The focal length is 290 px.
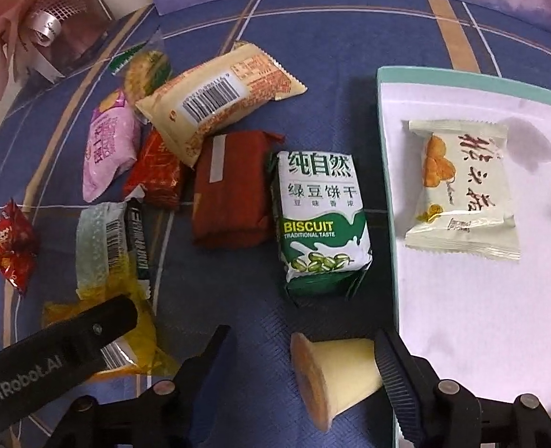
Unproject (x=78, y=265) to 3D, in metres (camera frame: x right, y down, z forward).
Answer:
(-0.138, 0.025, 0.167)

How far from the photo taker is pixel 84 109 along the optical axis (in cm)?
28.1

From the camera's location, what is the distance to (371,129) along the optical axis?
17.6cm

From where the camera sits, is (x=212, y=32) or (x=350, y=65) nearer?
(x=350, y=65)

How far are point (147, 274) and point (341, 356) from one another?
0.13 metres

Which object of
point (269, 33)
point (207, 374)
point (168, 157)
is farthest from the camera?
point (269, 33)

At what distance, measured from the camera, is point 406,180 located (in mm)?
156

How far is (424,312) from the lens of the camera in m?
0.13

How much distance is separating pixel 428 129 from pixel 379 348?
0.410 ft

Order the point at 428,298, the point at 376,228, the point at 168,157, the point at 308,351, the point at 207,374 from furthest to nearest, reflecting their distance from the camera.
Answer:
the point at 168,157, the point at 376,228, the point at 428,298, the point at 308,351, the point at 207,374

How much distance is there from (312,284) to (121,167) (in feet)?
0.54

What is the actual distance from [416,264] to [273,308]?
0.264ft

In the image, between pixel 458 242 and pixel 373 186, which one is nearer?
pixel 458 242

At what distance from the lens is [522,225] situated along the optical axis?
0.13m

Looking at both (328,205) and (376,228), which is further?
(376,228)

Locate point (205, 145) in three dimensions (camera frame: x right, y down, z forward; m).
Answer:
(-0.043, -0.048, 0.170)

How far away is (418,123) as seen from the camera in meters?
0.16

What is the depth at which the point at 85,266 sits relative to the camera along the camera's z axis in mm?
164

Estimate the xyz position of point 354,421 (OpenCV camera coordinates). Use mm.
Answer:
(39, 101, 121)

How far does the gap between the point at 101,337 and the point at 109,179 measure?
13.3 cm

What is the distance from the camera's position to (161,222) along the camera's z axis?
19.0cm

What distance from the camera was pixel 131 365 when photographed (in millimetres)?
132

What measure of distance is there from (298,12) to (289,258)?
269mm
